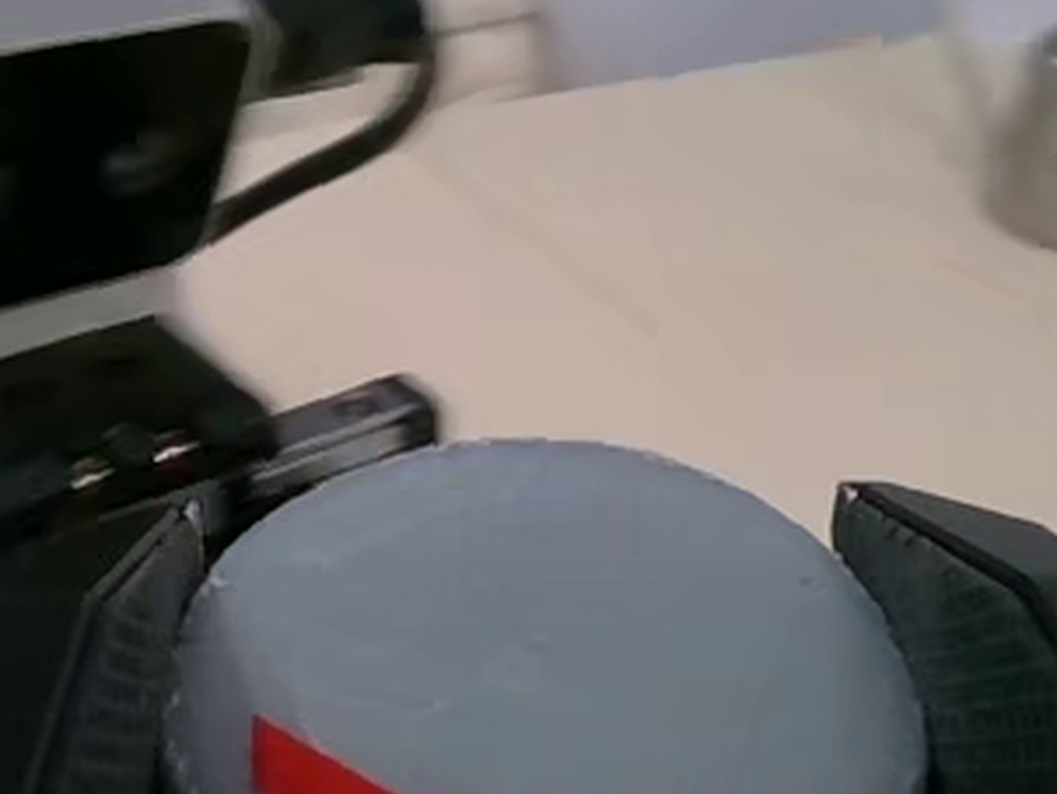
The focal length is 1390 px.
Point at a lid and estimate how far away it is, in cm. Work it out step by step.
Pixel: (540, 718)
Endpoints: (169, 750), (917, 779)
Size in pixels = sqrt((917 - 169)^2 + (779 - 750)^2) = 749 px
True size ≈ 4.4 cm
Distance from the camera = focal length * true size / size in pixels = 1390 * 4.4 / 749 = 8.2 cm
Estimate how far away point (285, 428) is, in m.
0.169
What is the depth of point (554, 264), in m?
0.585
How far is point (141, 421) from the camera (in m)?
0.158
